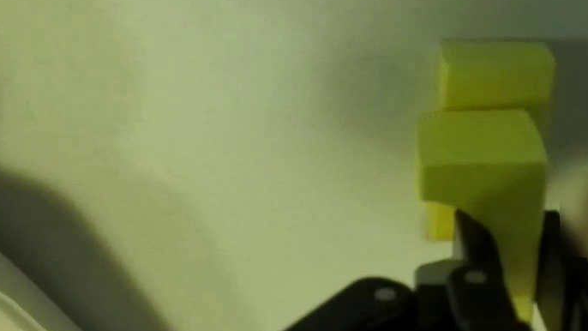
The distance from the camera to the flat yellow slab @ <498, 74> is 0.156 meters.
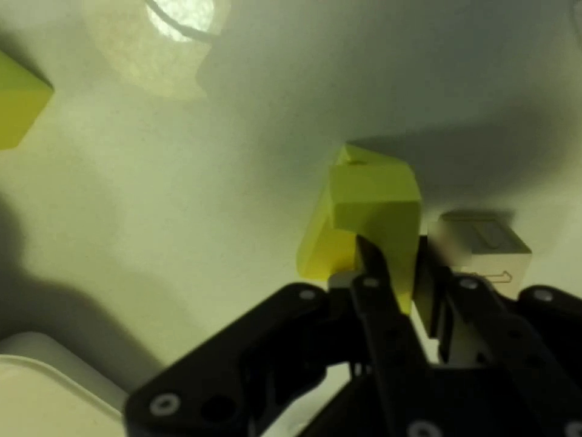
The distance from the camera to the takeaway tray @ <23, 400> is 0.237 meters.
